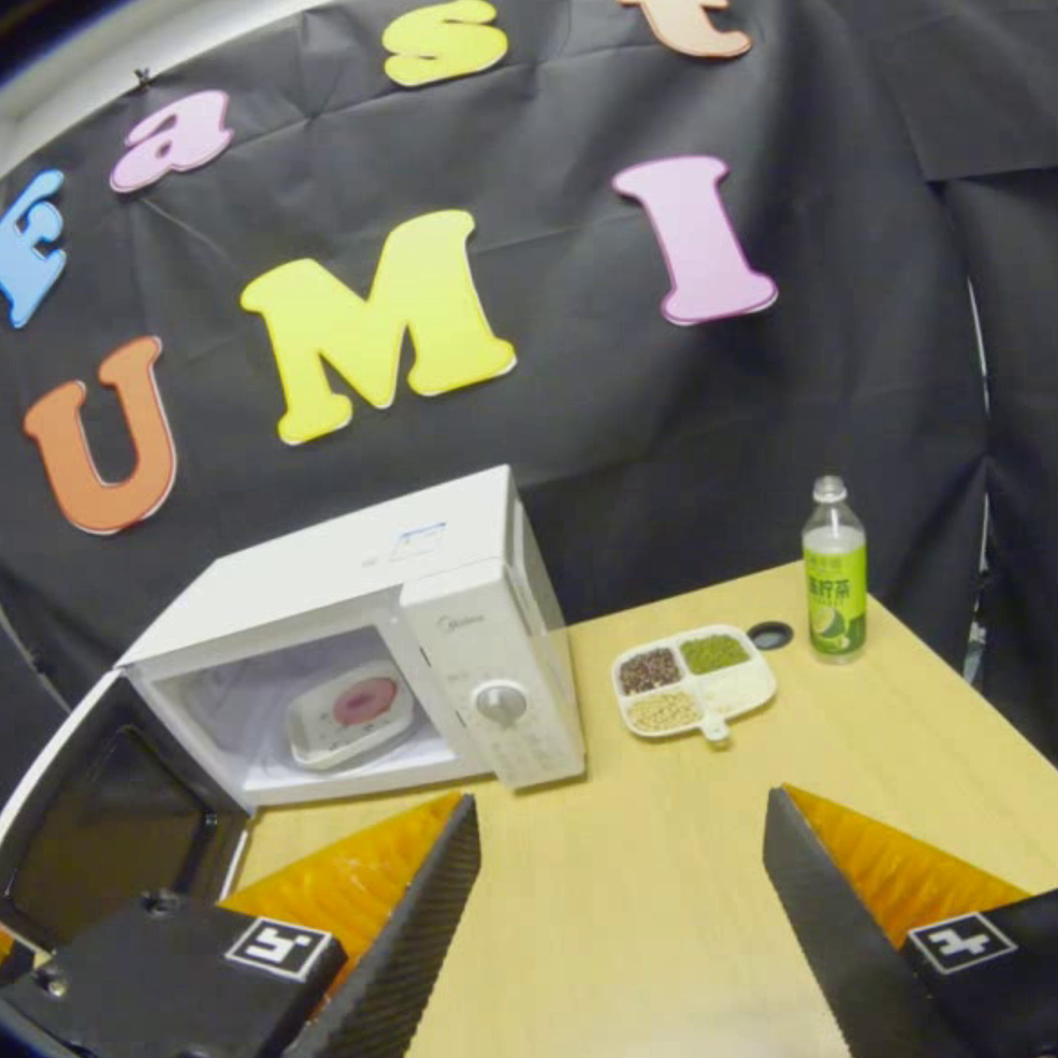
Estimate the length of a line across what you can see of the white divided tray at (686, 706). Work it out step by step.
True size: about 15.9 cm
Edges: (621, 712), (765, 664)
Size in pixels = sqrt((765 - 621)^2 + (712 - 664)^2) = 152 px
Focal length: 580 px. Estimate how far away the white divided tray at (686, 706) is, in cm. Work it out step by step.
Depth = focal length * true size / size in pixels = 580 * 15.9 / 152 = 60.7 cm
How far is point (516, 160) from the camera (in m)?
0.60
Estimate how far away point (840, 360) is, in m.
0.76
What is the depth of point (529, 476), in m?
0.80
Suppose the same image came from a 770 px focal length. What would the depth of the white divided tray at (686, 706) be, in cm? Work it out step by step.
Depth = focal length * true size / size in pixels = 770 * 15.9 / 152 = 80.5 cm
